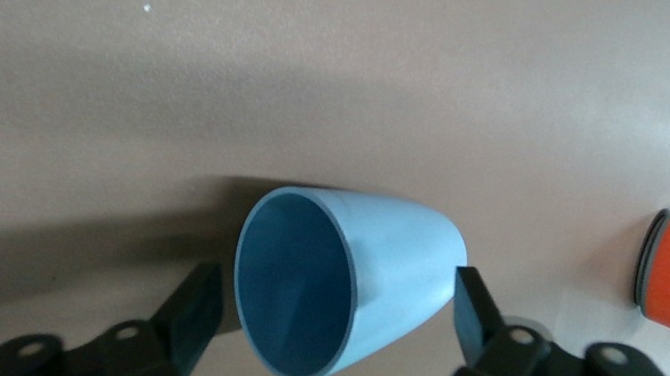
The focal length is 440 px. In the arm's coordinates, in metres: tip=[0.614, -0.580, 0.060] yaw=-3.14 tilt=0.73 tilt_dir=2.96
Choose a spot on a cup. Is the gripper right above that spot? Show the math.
Cup: at (339, 283)
Where the gripper would land: (338, 295)
Error right in the picture ≈ 0.040 m
Error up in the picture ≈ -0.035 m (measured parallel to the ground, though from here the point appears above the landing spot)
Picture right, in the arm's axes = (cos(yaw), sin(yaw)) = (cos(-3.14), sin(-3.14)) = (-1.000, -0.002)
Picture up, in the arm's axes = (-sin(yaw), cos(yaw)) = (0.002, -1.000)
Move = error right * picture right + error up * picture up = 0.040 * (-1.000, -0.002) + (-0.035) * (0.002, -1.000) = (-0.040, 0.035) m
New position = tip + move = (0.614, -0.580) + (-0.040, 0.035) = (0.574, -0.545) m
Distance to move = sqrt((-0.040)^2 + 0.035^2) = 0.053 m
Lined up (within 0.02 m)? 0.053 >= 0.02, so no
